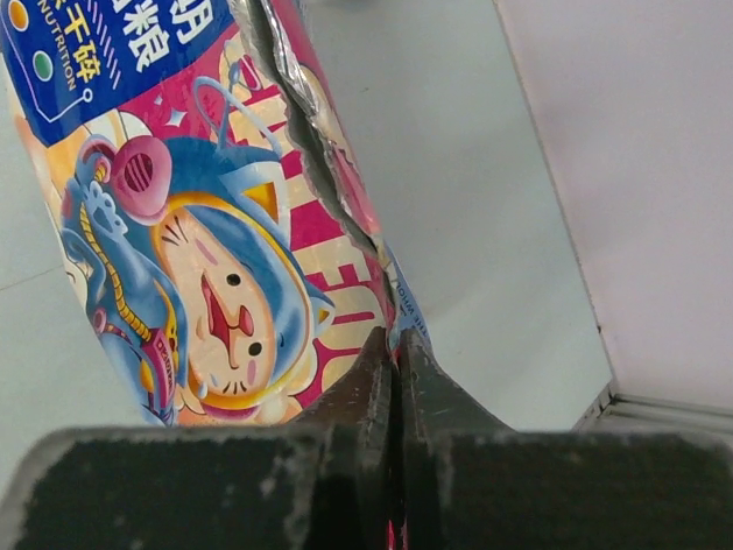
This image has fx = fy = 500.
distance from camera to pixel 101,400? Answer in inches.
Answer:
About 13.3 in.
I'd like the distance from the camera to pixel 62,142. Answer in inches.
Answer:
About 8.4 in.
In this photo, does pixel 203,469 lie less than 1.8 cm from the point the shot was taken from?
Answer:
No.
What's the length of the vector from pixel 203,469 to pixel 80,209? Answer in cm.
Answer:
About 22.0 cm.
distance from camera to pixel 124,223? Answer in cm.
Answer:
About 20.6 cm.
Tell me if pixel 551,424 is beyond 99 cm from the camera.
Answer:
No.
